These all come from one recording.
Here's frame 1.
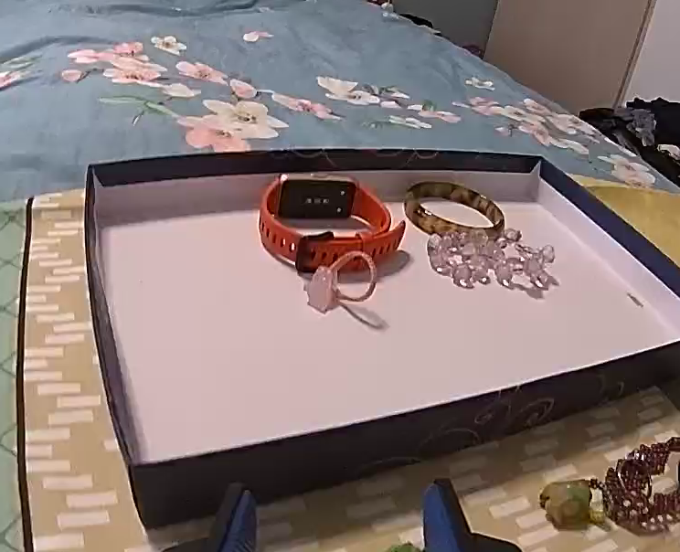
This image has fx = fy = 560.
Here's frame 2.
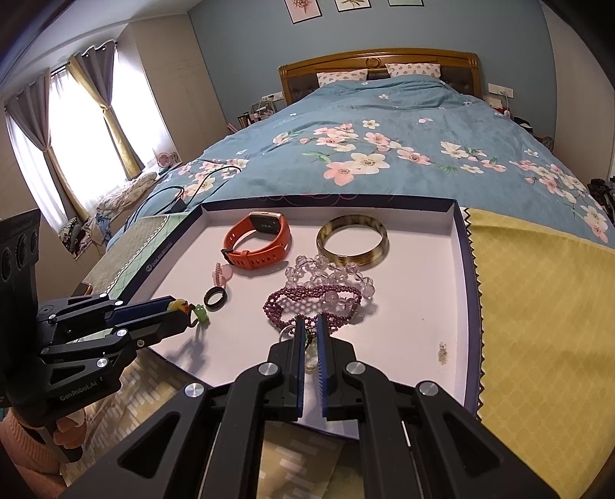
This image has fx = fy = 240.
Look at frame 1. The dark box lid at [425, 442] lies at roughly 7 in from the camera.
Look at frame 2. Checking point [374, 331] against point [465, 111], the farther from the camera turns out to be point [465, 111].
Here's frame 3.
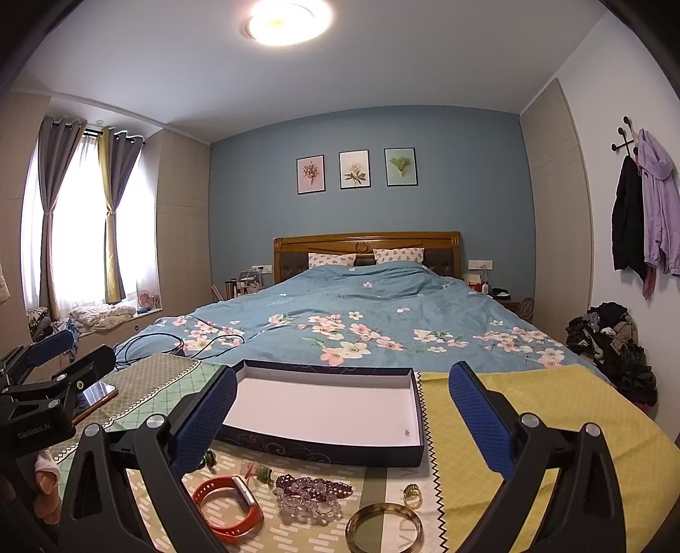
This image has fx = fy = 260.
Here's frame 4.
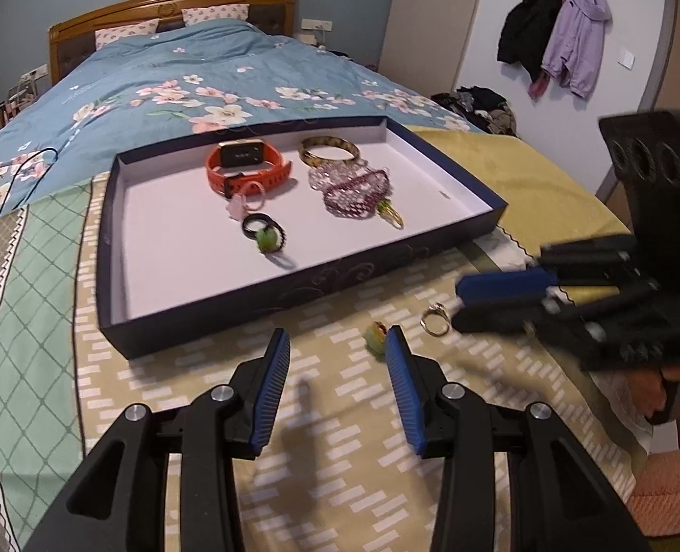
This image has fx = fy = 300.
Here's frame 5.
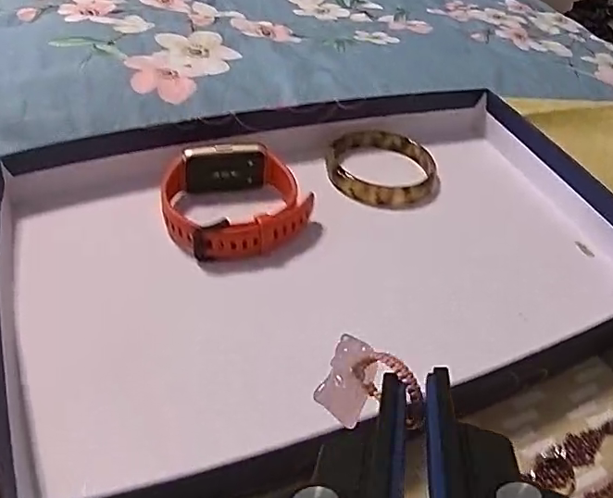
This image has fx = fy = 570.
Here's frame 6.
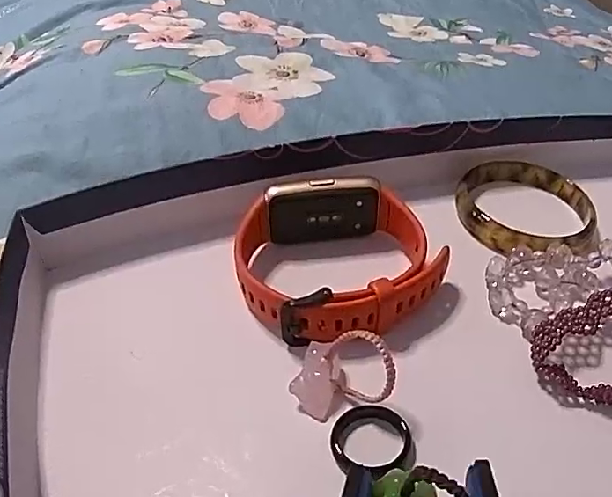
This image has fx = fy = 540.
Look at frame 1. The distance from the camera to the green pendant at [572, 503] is 7 in.
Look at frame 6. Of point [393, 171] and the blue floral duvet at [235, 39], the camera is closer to point [393, 171].
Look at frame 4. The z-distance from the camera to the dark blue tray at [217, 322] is 6 in.
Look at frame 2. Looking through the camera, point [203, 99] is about 79 in away.
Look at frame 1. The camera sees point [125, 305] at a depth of 9 in.
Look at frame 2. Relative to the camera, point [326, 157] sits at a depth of 19 in.
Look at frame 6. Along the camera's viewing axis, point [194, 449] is 6 in out.
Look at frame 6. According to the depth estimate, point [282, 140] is 16 in from the camera.
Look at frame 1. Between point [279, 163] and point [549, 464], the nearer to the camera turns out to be point [549, 464].
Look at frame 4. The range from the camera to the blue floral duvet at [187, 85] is 24 in.
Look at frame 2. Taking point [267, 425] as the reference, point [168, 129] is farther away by 66 in.
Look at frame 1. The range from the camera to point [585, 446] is 8 in.
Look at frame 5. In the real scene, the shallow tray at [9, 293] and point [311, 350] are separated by 5 in, point to point.
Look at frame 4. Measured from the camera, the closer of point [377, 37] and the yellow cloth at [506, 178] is the yellow cloth at [506, 178].
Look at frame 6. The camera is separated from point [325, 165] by 9 in.
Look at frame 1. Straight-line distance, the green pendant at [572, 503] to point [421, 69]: 41 in.
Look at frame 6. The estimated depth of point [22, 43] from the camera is 26 in.
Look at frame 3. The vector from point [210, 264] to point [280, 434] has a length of 121 in.
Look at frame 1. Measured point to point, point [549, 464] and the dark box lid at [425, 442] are 2 in apart.
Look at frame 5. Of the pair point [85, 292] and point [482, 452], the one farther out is point [85, 292].
